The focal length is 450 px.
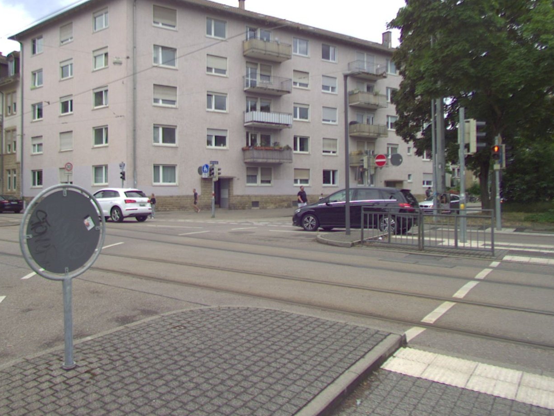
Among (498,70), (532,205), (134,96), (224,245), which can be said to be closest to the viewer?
(224,245)

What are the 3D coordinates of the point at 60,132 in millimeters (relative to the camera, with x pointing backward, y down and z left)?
(-34819, -6005, 17860)

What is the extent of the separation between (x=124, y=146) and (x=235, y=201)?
10177 mm

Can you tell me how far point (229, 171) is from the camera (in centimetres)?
3611

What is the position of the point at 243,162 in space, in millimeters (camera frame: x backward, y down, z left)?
(-36888, -3620, 2803)

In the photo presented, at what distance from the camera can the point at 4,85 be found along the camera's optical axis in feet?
124

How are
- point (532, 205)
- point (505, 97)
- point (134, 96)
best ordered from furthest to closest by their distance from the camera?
point (134, 96) → point (532, 205) → point (505, 97)

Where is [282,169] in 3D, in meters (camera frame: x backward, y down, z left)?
(-39.69, -3.28, -0.42)

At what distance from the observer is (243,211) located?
37.0 metres

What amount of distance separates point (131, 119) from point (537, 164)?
2670 centimetres

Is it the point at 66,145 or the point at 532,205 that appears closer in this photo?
the point at 532,205

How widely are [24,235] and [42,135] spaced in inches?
976

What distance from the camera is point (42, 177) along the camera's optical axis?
119 feet

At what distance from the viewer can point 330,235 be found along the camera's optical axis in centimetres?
1357

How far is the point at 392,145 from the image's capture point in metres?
49.0

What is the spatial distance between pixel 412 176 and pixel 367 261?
43493 mm

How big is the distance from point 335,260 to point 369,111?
39.2m

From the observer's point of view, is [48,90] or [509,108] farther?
[48,90]

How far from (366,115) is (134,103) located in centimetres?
2476

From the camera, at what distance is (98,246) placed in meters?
12.0

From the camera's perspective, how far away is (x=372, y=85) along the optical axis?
46.9 m

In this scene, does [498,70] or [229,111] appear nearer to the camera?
[498,70]

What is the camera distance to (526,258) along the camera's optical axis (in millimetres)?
9931
